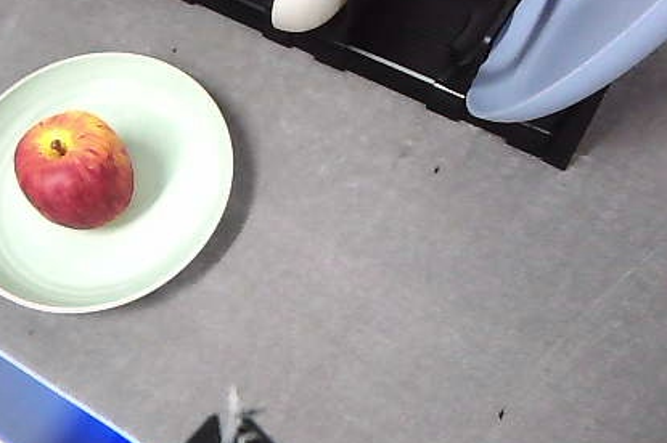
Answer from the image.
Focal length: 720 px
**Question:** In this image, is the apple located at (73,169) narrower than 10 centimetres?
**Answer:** Yes.

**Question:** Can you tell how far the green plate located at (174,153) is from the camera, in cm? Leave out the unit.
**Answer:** 51.0

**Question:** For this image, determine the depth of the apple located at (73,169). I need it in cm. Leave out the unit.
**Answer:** 44.3

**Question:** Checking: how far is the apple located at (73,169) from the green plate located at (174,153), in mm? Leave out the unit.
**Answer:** 91

